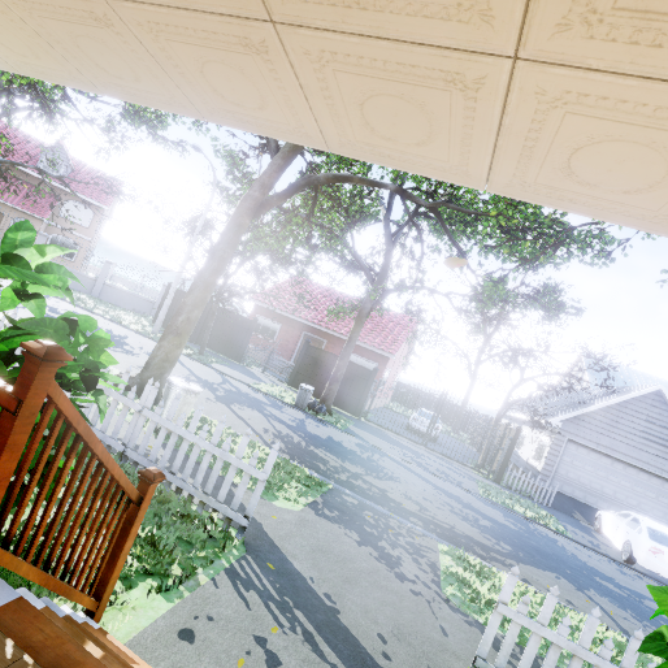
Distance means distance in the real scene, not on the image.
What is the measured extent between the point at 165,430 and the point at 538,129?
5162 millimetres

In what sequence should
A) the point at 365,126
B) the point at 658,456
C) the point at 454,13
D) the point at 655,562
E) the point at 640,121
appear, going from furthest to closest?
1. the point at 658,456
2. the point at 655,562
3. the point at 365,126
4. the point at 640,121
5. the point at 454,13

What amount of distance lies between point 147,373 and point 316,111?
316 inches

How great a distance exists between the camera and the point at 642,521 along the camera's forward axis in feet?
46.5

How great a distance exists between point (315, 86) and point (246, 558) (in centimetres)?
454

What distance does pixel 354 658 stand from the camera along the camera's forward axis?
3684mm

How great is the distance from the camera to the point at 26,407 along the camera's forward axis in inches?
65.5

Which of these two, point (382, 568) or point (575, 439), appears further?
point (575, 439)

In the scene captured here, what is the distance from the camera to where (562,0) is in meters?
1.25

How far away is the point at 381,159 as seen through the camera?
2551mm

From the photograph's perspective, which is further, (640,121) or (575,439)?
(575,439)

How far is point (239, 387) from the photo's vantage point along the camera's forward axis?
52.0ft

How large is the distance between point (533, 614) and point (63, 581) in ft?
22.9

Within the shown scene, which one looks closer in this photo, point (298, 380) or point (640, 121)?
point (640, 121)

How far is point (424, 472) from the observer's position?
1473cm

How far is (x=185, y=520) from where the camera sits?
183 inches

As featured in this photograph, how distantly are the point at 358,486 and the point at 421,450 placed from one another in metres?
9.97

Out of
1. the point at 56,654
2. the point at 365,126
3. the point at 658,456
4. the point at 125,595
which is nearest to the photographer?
the point at 56,654

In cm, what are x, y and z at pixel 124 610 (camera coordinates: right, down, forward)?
(-159, 209, 304)

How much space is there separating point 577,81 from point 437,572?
6832 mm

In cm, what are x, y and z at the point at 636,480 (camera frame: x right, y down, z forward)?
(1328, 650, 1892)

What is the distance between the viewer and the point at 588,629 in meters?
4.00

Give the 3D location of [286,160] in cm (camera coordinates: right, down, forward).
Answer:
(-111, -394, 951)
